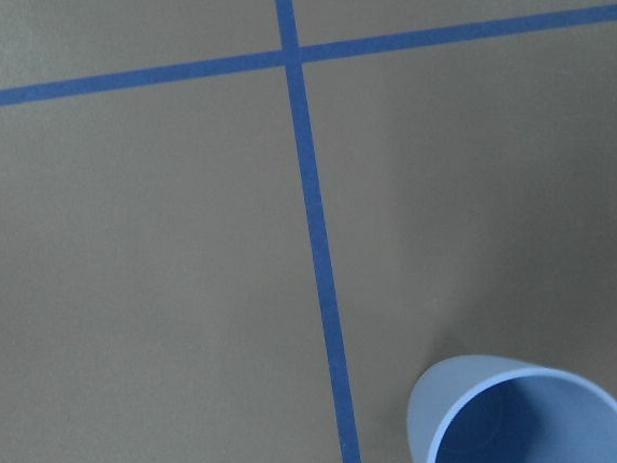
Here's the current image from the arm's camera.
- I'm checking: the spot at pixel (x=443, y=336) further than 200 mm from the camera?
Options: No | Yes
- Yes
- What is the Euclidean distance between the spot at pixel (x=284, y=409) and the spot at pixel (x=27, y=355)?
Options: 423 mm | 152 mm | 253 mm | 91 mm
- 152 mm
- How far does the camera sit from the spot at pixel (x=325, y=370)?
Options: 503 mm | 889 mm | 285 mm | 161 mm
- 285 mm
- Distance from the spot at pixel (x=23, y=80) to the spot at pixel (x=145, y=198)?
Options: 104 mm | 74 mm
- 104 mm
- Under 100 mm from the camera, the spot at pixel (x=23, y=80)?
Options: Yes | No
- No
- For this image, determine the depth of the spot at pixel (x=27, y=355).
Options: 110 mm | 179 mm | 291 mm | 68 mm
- 291 mm
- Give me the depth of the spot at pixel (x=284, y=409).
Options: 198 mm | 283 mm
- 283 mm
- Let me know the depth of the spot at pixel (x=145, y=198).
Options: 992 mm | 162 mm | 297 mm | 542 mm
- 297 mm
